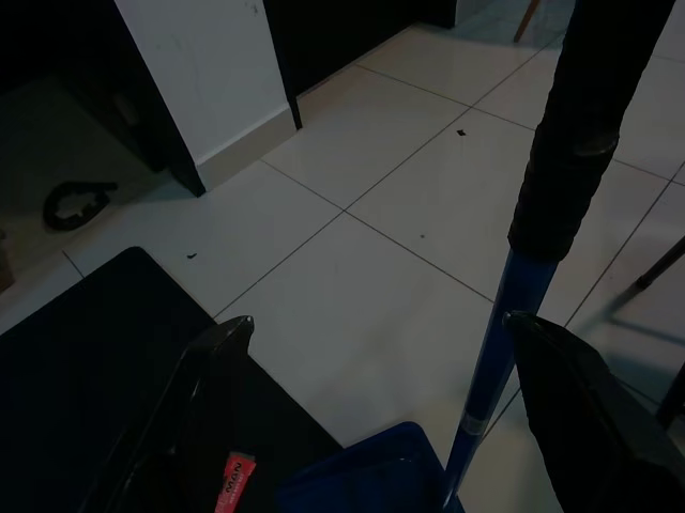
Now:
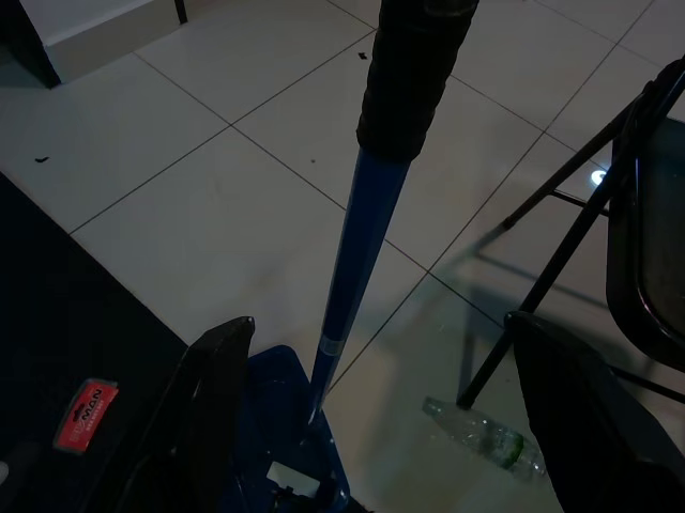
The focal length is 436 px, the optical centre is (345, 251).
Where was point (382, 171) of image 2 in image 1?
moved
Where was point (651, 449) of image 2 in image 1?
on the gripper
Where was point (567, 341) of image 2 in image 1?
on the gripper
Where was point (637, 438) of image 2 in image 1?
on the gripper
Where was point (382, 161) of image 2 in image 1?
moved
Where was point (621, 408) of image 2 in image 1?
on the gripper
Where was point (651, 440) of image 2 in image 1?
on the gripper
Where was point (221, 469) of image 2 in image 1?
on the gripper
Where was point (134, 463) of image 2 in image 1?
on the gripper
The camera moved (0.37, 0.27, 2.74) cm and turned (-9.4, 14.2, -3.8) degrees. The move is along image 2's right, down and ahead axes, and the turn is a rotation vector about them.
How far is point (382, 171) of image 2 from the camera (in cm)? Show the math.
Same point in image 1: it moved, so can't triangulate
Depth ~ 8.2 cm
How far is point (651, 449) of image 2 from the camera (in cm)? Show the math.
Same point in image 1: it moves with the camera, so can't triangulate
Depth ~ 6.4 cm
